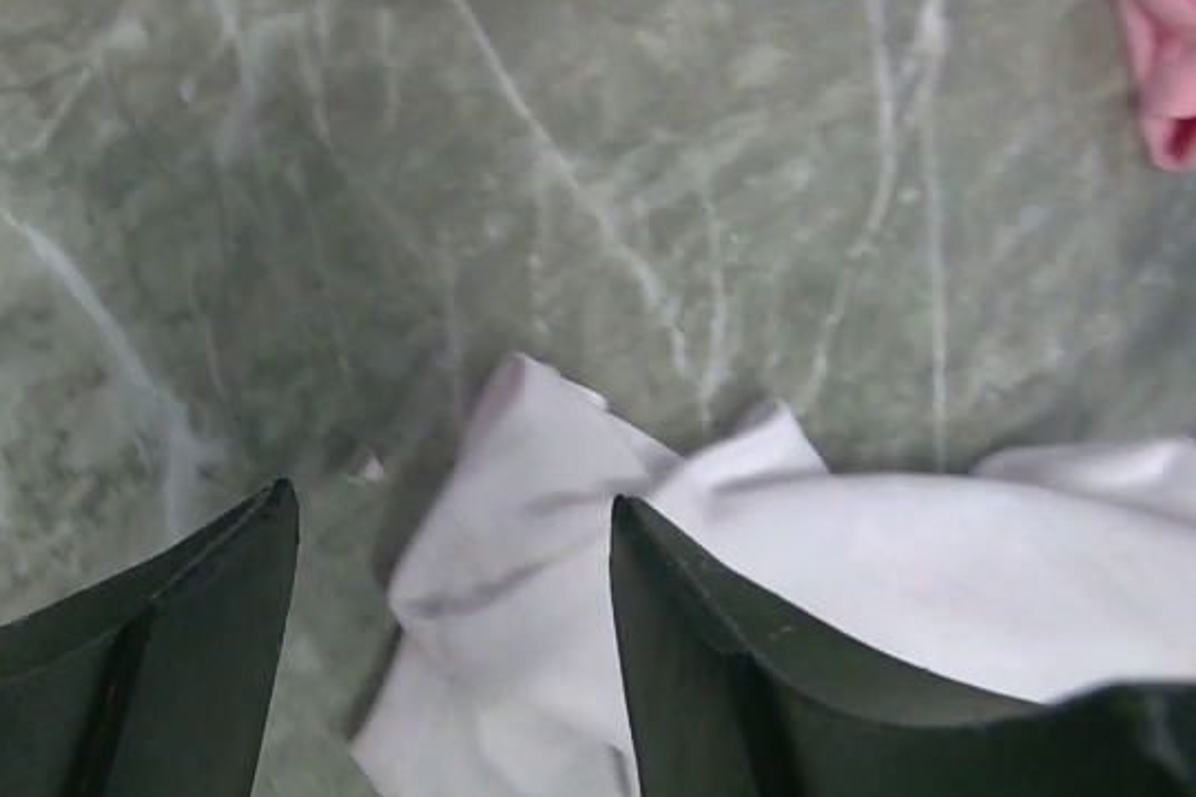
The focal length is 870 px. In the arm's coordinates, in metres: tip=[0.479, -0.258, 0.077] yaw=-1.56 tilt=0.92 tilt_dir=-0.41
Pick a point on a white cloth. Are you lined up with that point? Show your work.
White cloth: pixel (1028, 578)
Where the gripper would land if lowered vertically: (341, 466)
Offset right in the image ≈ 0.207 m
Offset up in the image ≈ -0.041 m
Image right, in the arm's axes = (cos(yaw), sin(yaw)) = (cos(-1.56), sin(-1.56)) = (0.011, -1.000)
Image up, in the arm's axes = (-sin(yaw), cos(yaw)) = (1.000, 0.011)
Move = offset right × image right + offset up × image up = 0.207 × (0.011, -1.000) + (-0.041) × (1.000, 0.011) = (-0.039, -0.207) m
New position = tip + move = (0.479, -0.258) + (-0.039, -0.207) = (0.440, -0.465) m
Distance to move = √((-0.039)² + (-0.207)²) = 0.211 m
Lined up (within 0.02 m)? 0.211 ≥ 0.02, so no
